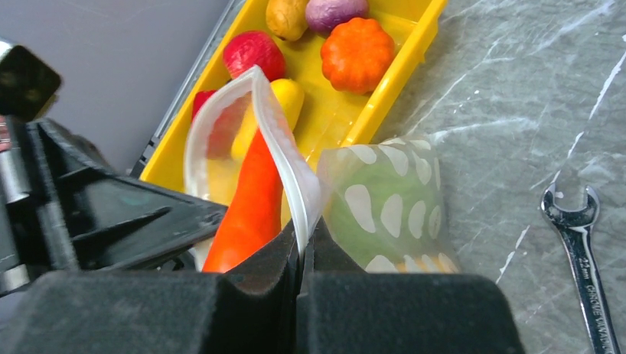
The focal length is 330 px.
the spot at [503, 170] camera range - 31.6 cm.
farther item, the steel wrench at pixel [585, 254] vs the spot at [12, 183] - The steel wrench at pixel [585, 254].
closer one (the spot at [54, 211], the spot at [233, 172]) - The spot at [54, 211].
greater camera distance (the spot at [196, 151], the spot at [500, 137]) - The spot at [500, 137].
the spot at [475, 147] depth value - 33.1 cm.
